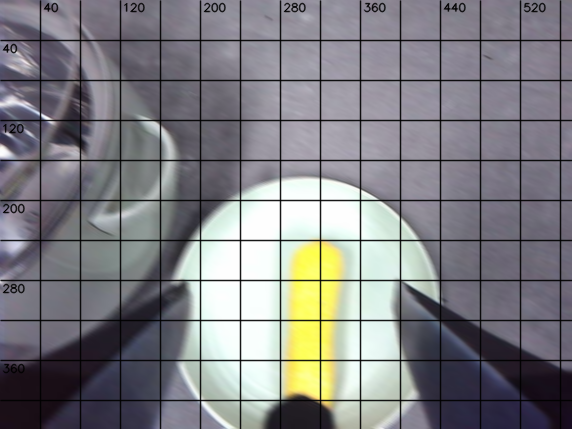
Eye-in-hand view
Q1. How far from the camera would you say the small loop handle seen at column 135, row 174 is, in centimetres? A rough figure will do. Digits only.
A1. 25

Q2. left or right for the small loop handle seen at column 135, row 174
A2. left

